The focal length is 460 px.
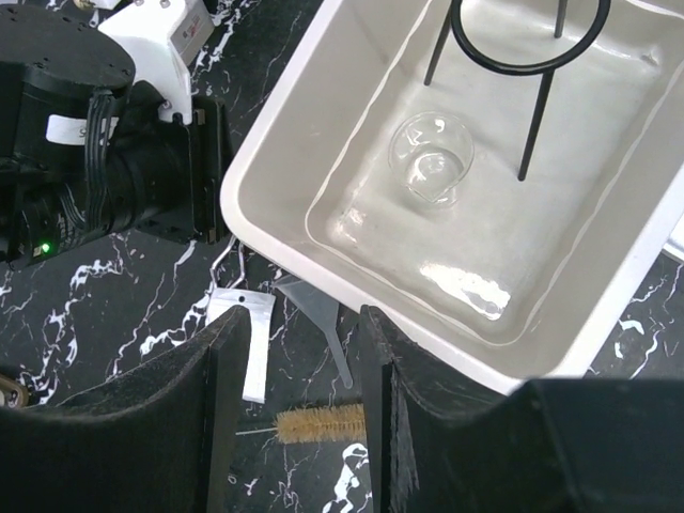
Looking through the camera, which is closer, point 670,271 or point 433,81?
point 670,271

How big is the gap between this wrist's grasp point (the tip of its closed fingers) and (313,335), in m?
0.25

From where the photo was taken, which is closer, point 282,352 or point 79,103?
point 79,103

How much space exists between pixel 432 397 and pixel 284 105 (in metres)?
0.23

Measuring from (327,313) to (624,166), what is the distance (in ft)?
0.79

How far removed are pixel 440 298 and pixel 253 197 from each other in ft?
0.57

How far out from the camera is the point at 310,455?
0.39m

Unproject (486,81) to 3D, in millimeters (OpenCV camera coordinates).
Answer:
(118, -142, 382)

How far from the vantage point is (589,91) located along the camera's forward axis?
36.3 cm

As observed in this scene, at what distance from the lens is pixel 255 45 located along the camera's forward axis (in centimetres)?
43.9

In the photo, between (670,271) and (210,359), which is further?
(670,271)

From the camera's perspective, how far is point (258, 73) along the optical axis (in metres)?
0.43

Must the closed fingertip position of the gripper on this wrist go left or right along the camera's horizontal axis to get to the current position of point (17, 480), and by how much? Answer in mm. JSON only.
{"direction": "left", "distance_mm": 16}

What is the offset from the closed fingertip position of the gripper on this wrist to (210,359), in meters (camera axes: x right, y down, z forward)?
(-0.015, 0.003, -0.052)

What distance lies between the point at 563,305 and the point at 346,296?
0.421 feet

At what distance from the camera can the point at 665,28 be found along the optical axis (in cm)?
33.0

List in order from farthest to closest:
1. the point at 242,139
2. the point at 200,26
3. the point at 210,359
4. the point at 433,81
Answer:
the point at 242,139 → the point at 433,81 → the point at 200,26 → the point at 210,359

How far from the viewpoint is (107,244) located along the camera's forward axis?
1.491 ft

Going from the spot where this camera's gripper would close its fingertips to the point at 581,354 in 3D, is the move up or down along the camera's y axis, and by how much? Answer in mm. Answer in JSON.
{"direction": "down", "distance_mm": 26}

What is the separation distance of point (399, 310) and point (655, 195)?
0.443ft

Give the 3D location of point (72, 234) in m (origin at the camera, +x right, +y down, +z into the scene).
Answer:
(-0.139, -0.011, 0.232)

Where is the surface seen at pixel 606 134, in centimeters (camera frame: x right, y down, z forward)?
(20.0, -9.2, 35.5)

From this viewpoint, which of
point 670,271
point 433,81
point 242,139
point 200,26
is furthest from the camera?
point 242,139

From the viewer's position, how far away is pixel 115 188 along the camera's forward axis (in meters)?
0.25

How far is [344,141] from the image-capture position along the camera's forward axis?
1.168 feet

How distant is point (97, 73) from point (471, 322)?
0.969 ft

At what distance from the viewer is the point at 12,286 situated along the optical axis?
0.48 metres
